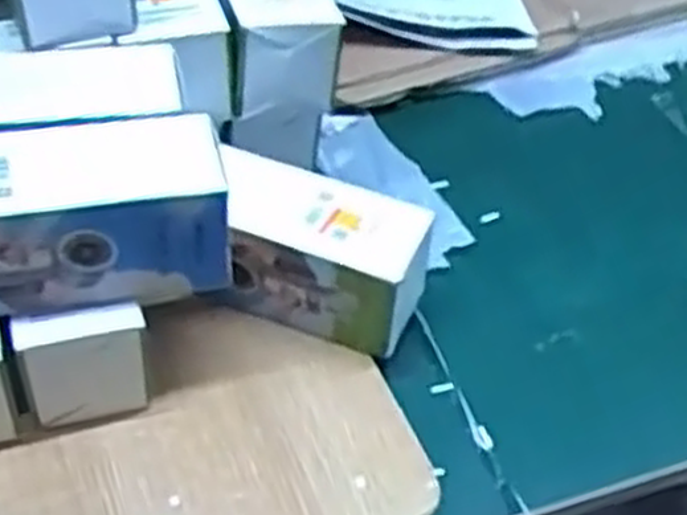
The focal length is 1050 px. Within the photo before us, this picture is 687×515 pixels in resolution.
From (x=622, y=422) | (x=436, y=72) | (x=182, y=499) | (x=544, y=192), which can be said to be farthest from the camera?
(x=436, y=72)

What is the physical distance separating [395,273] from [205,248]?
0.377 feet

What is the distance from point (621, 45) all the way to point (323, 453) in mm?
540

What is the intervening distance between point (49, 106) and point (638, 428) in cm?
41.0

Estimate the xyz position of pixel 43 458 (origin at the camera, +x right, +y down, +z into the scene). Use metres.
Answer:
(-0.169, 0.113, 0.589)

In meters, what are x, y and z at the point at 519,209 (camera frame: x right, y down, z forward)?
(0.135, -0.036, 0.807)

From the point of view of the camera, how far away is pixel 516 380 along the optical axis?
67.9 centimetres

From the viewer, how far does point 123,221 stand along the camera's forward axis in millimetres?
542

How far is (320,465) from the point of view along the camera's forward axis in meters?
0.600

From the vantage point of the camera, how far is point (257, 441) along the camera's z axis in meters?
0.609

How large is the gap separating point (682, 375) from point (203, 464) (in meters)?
0.324

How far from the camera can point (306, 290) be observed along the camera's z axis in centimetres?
64.6

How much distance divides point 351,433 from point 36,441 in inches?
7.14

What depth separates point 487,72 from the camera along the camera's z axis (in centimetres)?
91.5

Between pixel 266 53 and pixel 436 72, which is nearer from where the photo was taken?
pixel 266 53

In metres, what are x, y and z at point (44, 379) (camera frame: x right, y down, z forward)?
(-0.165, 0.067, 0.578)

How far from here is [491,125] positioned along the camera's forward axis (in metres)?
0.886

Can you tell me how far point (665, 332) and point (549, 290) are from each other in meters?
0.084

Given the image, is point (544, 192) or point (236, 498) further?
point (544, 192)

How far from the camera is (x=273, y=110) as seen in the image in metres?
0.707

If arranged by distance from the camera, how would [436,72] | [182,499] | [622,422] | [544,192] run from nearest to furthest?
[182,499] < [622,422] < [544,192] < [436,72]

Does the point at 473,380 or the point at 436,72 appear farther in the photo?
the point at 436,72

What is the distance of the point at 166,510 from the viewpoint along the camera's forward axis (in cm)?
57.0
